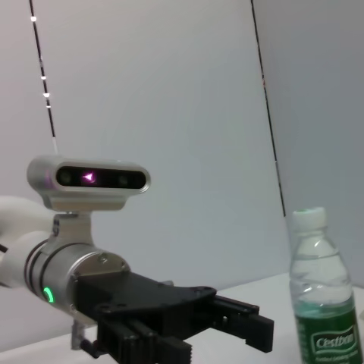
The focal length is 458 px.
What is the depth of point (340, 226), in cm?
77.8
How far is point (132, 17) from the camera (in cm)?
81.2
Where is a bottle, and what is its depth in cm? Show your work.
Pixel: (324, 299)
Endpoints: (290, 292), (351, 283)
Size in the image = √((351 − 290)² + (292 − 283)²) = 62 px
True size ≈ 5.7 cm
Distance from the camera = focal length × true size ÷ size in the image = 458 × 5.7 ÷ 62 = 42.1 cm
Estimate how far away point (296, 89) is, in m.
0.822
